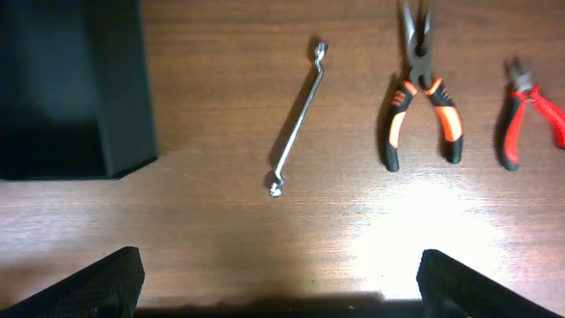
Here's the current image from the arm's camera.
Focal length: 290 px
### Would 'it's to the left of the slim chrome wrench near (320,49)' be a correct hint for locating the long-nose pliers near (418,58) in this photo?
No.

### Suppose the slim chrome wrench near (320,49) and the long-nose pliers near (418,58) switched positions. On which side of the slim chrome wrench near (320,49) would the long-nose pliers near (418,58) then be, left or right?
Left.

